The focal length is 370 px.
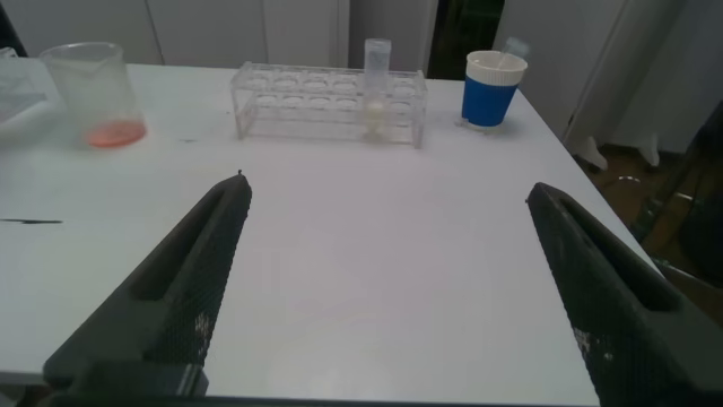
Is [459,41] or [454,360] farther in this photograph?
[459,41]

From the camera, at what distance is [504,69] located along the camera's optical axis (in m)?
0.457

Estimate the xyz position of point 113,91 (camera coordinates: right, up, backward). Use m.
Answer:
(-0.279, 0.132, -0.413)

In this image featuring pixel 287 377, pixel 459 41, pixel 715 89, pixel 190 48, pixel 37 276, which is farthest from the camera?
pixel 459 41

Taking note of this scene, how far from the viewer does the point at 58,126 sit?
0.480m

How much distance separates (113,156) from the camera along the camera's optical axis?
0.431 m

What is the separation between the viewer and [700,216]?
1.222 meters

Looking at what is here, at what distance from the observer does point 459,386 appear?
0.244m

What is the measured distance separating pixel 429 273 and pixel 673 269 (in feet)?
3.871

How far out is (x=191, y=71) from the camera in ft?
2.100

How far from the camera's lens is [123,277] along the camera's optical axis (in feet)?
0.984

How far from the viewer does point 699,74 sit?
1.552m

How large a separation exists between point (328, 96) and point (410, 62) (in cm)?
82.9

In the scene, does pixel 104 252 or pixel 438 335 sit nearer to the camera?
pixel 438 335

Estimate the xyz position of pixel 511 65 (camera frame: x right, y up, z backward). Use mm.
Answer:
(203, 189, -486)

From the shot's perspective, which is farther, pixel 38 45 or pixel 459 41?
pixel 459 41

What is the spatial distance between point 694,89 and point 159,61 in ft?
7.304

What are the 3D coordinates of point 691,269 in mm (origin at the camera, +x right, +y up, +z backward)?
(1141, -213, -1241)

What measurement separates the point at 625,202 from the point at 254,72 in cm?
161.0

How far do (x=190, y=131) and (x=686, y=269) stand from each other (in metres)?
1.567

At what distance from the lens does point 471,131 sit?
0.512 m

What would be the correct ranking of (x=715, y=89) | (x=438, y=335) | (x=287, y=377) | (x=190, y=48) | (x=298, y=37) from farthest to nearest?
1. (x=715, y=89)
2. (x=190, y=48)
3. (x=298, y=37)
4. (x=438, y=335)
5. (x=287, y=377)

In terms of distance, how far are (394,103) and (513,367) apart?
13.26 inches
